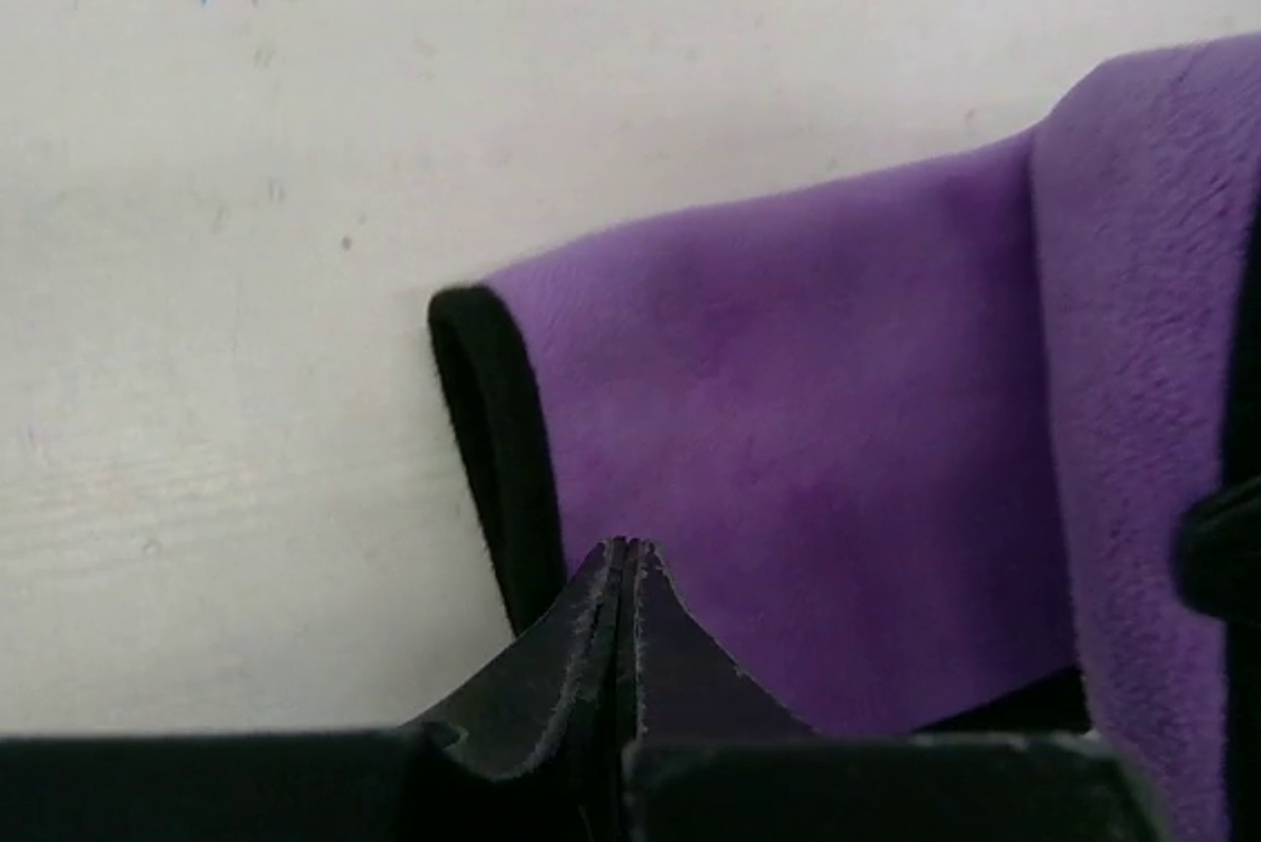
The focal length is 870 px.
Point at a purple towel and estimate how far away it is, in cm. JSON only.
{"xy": [916, 409], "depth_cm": 19.6}
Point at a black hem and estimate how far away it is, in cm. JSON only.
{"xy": [483, 360], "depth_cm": 16.9}
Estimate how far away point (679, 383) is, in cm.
18.3
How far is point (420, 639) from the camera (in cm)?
17.8
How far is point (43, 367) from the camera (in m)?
0.168
